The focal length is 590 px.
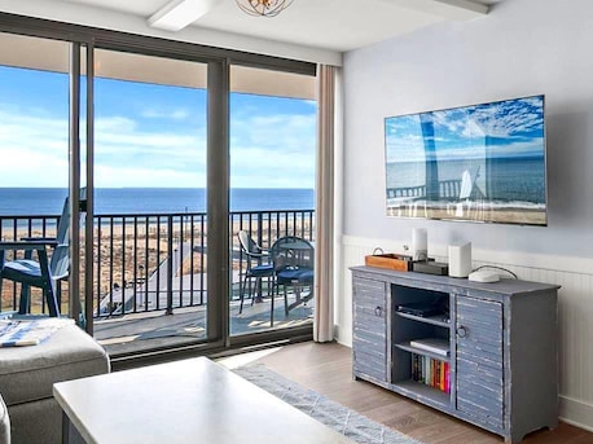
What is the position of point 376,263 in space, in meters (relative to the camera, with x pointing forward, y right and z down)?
(3.92, 0.54, 0.27)

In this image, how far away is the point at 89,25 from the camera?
374 centimetres

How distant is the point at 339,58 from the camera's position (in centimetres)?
482

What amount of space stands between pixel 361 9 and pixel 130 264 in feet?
10.1

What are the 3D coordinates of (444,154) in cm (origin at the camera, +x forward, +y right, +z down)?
(363, 94, -43)

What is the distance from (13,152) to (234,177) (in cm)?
155

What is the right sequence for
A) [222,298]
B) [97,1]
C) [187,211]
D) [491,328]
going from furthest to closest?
[187,211] > [222,298] > [97,1] > [491,328]

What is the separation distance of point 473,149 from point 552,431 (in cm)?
161

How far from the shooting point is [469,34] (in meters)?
3.69

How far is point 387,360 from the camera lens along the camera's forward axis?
3673mm

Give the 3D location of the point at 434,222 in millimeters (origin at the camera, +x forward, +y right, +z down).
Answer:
(4035, 965, -6)

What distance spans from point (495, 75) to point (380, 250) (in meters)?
1.58

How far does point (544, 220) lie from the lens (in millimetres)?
3052

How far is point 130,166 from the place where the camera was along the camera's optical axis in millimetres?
4657

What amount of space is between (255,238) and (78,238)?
6.89 feet

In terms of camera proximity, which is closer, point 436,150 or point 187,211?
point 436,150

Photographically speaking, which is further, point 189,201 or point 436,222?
point 189,201

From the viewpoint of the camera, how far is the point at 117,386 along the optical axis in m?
2.33

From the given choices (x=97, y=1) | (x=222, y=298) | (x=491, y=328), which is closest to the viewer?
(x=491, y=328)

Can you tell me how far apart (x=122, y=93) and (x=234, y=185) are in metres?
1.11

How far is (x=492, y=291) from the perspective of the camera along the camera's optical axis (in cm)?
301

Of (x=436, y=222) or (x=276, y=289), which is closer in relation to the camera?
(x=436, y=222)

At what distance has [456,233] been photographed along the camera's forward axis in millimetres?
3870
